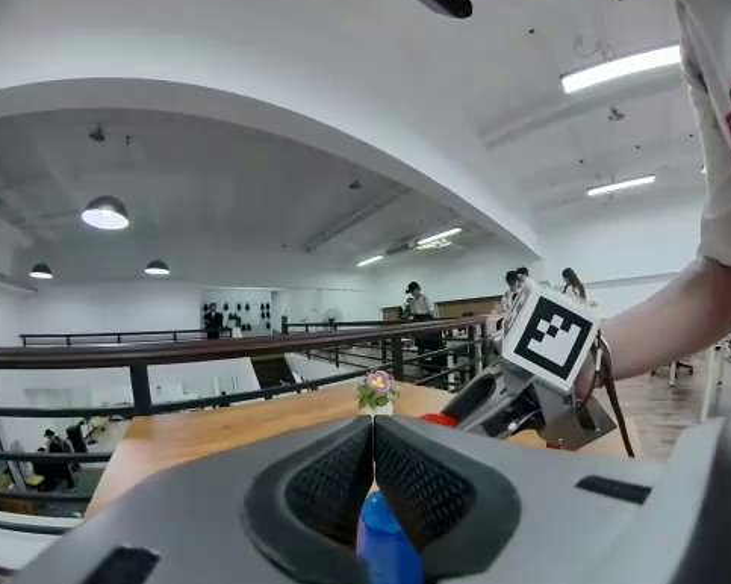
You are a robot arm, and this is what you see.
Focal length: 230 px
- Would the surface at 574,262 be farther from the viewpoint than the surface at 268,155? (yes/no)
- Yes.
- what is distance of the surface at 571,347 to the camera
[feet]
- 0.5 feet.
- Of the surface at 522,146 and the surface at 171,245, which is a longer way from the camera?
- The surface at 171,245.
